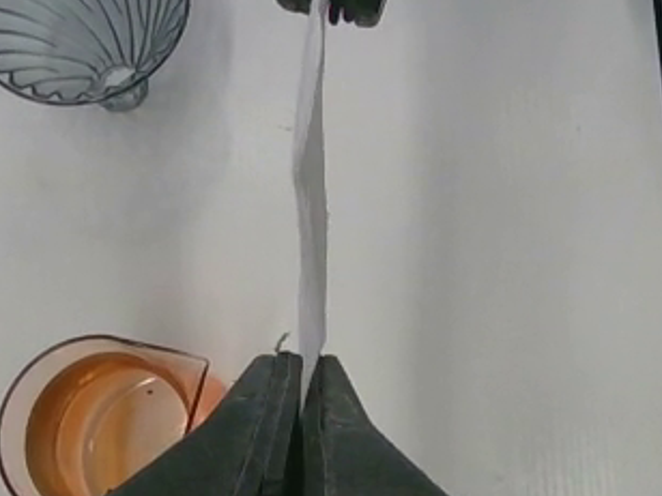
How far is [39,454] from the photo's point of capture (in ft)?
1.09

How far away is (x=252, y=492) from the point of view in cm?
8.3

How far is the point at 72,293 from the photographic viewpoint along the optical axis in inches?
17.84

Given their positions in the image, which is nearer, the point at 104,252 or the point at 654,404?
the point at 654,404

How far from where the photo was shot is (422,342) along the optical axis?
0.44 meters

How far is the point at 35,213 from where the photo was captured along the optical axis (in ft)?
1.53

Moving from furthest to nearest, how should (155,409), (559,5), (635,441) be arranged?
(559,5)
(635,441)
(155,409)

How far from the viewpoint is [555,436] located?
0.42 meters

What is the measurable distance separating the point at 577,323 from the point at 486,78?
0.490ft

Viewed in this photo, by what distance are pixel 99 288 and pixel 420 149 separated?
0.629 ft

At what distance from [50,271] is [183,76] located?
13.5cm

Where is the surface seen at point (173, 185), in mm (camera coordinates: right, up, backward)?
(-88, 35, -471)

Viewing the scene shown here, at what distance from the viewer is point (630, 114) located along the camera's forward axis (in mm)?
476

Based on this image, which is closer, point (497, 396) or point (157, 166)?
point (497, 396)

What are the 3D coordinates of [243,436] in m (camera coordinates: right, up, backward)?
(-0.010, -0.022, -0.099)

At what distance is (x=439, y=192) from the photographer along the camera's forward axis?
0.47m

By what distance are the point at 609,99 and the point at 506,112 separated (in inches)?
2.35

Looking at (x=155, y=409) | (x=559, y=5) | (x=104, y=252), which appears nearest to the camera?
(x=155, y=409)

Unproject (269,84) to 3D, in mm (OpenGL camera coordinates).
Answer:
(-35, 94, -488)

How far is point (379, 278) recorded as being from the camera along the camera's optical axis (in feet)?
1.48

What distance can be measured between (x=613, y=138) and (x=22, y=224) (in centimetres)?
33.3

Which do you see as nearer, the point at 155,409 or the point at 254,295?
the point at 155,409
